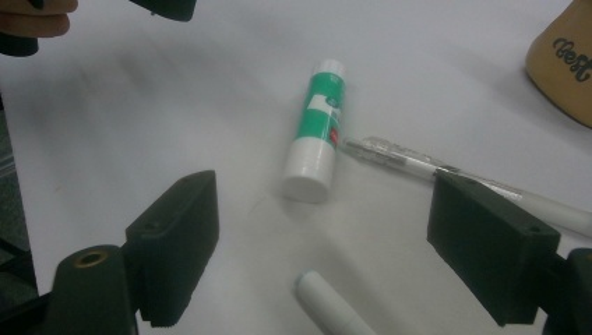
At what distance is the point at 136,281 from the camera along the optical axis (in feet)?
0.209

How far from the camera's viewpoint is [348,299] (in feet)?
0.455

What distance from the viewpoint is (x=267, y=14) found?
28.6cm

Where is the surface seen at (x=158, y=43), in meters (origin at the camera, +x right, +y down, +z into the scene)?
(-0.121, -0.109, 0.266)

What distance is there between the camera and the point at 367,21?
272mm

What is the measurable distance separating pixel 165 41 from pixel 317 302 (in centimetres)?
25.1

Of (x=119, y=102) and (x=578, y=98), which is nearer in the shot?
(x=578, y=98)

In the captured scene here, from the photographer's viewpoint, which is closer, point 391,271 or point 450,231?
point 450,231

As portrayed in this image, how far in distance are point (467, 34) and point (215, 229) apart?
270mm

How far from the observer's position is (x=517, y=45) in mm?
244

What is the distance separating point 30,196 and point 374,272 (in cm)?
20.2

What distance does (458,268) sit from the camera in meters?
0.086

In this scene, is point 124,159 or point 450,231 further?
point 124,159

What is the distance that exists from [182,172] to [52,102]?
132mm

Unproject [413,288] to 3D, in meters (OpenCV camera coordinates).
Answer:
(0.055, 0.056, 0.140)

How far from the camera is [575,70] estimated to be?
0.591 ft

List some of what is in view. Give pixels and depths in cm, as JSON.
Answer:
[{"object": "small white tube", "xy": [333, 304], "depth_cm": 12.9}]

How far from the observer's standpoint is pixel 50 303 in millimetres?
50
